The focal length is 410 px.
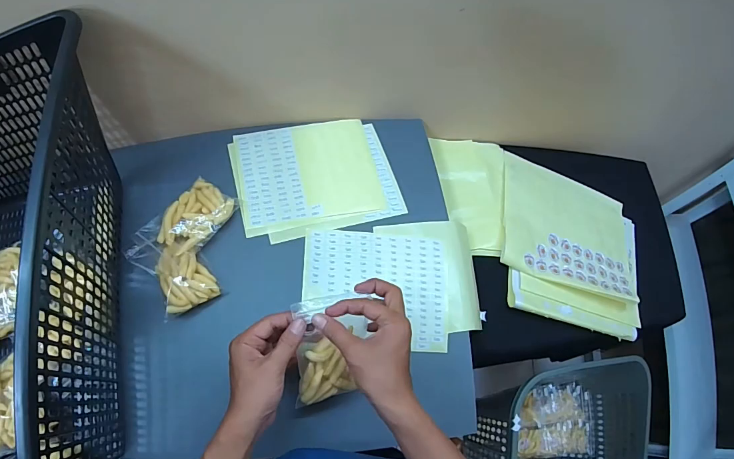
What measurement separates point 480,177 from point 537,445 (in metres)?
0.671

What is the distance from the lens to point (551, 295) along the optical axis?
66.5 cm

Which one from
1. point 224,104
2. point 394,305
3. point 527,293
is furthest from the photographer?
point 527,293

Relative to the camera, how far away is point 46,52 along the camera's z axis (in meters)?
0.334

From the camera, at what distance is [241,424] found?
356mm

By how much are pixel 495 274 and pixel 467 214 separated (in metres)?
0.111

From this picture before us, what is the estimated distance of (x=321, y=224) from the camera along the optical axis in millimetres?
584

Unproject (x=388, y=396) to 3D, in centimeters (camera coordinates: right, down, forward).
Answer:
(2.6, 15.7, 37.0)

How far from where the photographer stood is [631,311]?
0.704 meters

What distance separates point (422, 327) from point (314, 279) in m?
0.164

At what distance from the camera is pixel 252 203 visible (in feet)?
1.895

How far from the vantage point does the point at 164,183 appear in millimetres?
578

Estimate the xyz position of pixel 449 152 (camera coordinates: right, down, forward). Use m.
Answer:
(0.155, -0.142, 0.736)

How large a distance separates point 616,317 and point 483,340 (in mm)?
313

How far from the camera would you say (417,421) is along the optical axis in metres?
0.366

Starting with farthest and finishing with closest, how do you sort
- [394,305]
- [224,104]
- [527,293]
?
[527,293] → [224,104] → [394,305]

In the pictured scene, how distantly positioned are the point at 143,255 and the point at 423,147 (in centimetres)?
45.5

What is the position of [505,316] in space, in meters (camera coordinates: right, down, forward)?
(0.237, 0.133, 0.654)

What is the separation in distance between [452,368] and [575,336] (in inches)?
12.83

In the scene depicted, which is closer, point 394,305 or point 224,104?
point 394,305

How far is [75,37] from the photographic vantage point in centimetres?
29.8
